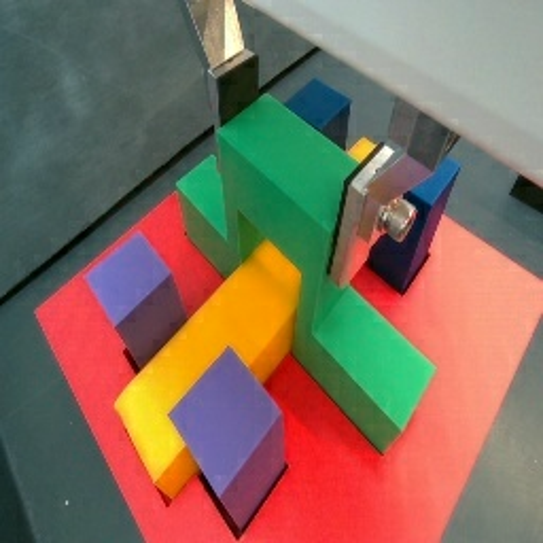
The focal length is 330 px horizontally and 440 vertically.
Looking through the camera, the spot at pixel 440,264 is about 0.211m away.
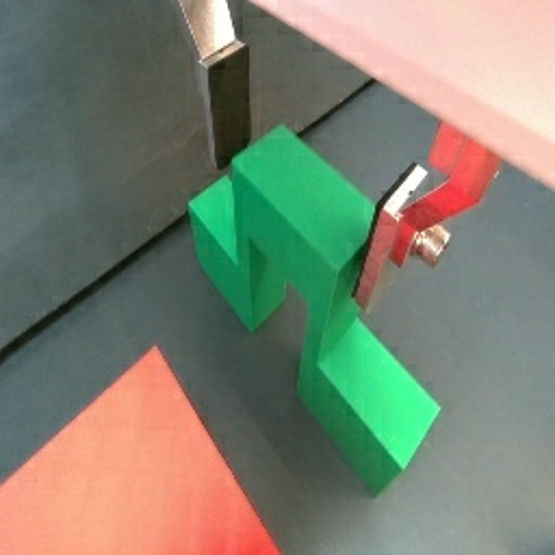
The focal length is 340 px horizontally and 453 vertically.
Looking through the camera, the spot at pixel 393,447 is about 0.147m away.
